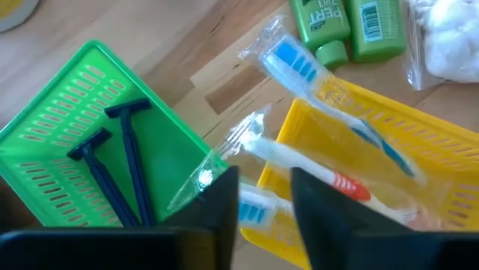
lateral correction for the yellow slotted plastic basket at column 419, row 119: right: 0.10 m
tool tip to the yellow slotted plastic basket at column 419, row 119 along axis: 0.05 m
